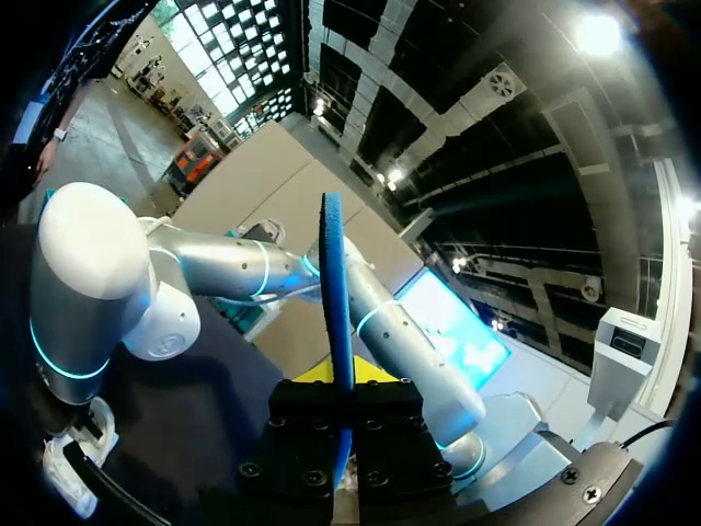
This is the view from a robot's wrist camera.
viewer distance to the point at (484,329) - 5.1 feet
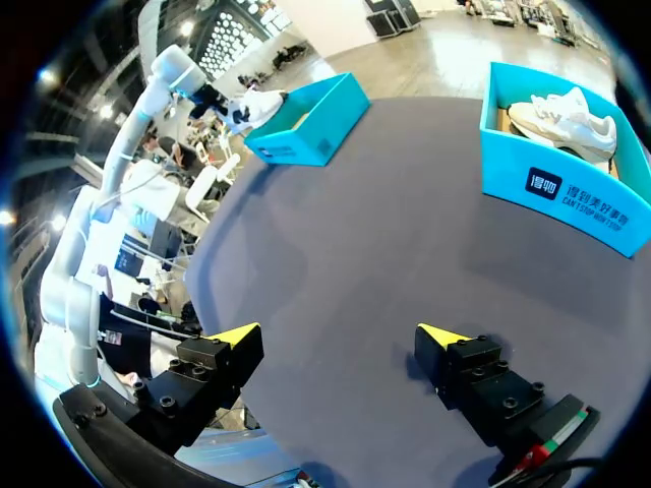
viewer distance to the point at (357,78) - 8.3 feet
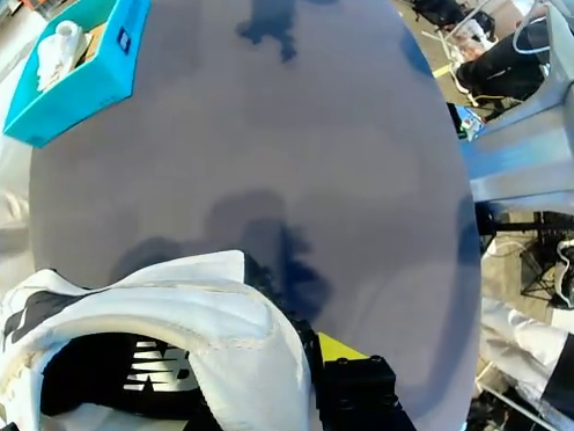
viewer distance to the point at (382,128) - 1.3 feet
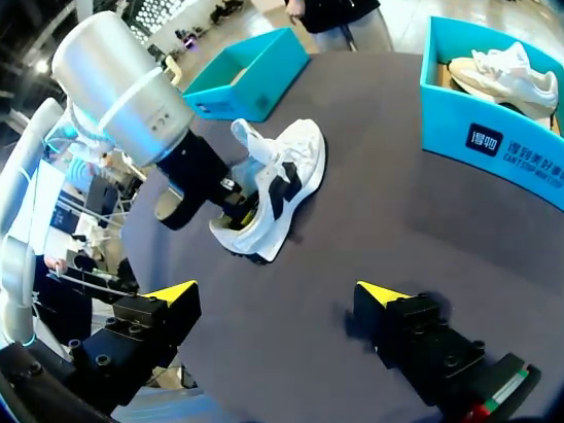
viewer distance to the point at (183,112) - 0.7 feet
